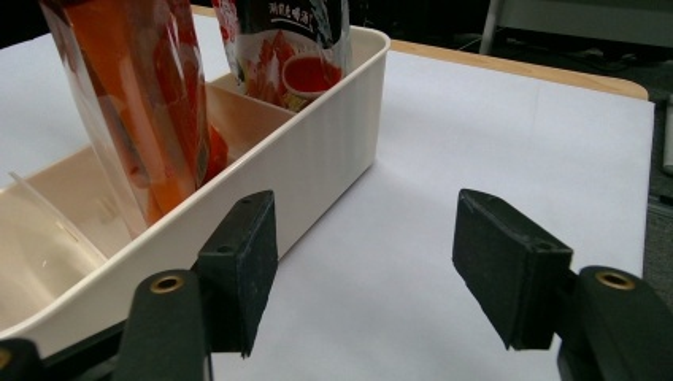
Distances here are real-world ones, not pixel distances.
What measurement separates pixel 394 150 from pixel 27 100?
0.415 meters

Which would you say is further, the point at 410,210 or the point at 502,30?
the point at 502,30

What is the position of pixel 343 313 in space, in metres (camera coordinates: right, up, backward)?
(0.004, -0.065, -0.183)

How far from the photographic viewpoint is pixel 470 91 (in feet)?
1.095

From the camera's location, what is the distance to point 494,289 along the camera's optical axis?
0.080 meters

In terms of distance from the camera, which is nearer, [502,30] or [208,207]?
[208,207]

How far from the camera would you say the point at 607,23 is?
1.293 m

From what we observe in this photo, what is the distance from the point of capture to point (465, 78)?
1.152ft

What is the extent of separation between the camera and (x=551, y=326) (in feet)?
0.235

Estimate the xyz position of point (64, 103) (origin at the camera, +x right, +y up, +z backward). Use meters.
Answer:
(-0.300, 0.095, -0.378)

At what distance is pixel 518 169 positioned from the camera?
25.3 centimetres

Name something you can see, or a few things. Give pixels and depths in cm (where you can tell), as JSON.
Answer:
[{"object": "darker packet", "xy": [292, 48], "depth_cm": 19.9}, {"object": "pouch", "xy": [149, 103]}, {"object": "bin", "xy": [318, 151], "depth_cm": 18.1}]

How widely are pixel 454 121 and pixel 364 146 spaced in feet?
0.374

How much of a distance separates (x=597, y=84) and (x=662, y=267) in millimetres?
899

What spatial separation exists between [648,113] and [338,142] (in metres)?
0.284

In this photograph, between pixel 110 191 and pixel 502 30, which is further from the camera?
pixel 502 30

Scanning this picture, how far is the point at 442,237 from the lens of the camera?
21.5cm

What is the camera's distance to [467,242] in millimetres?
92
